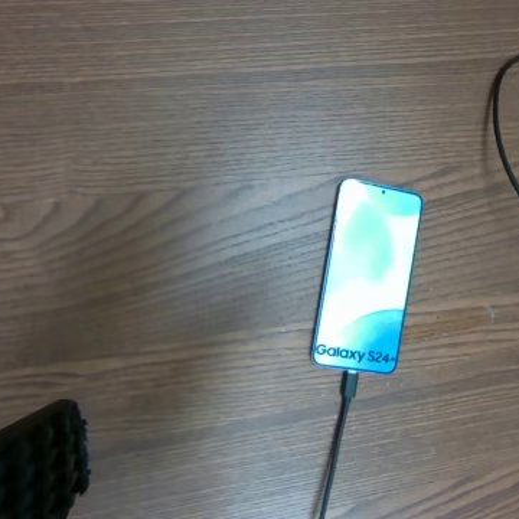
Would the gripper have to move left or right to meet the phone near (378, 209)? The phone near (378, 209)? right.
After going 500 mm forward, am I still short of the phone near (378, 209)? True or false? False
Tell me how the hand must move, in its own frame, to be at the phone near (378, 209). Move 57 mm to the right, 64 mm down and 306 mm forward.
